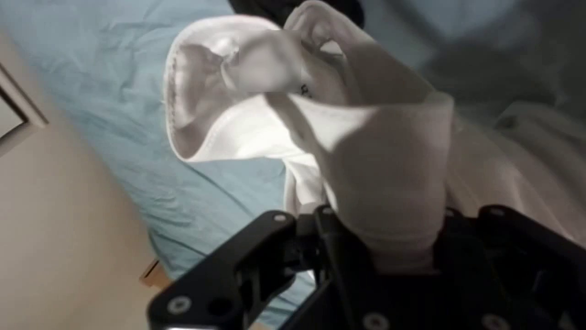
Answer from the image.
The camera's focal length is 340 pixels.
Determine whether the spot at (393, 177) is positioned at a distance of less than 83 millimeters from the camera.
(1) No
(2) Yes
1
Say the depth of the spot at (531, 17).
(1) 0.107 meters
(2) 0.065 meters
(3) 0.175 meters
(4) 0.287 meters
4
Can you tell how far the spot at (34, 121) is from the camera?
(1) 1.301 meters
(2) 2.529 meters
1
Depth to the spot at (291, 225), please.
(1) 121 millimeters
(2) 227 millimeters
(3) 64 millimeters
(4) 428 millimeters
1
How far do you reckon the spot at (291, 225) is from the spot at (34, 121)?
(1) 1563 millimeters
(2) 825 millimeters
1
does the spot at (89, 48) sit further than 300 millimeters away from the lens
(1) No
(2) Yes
2
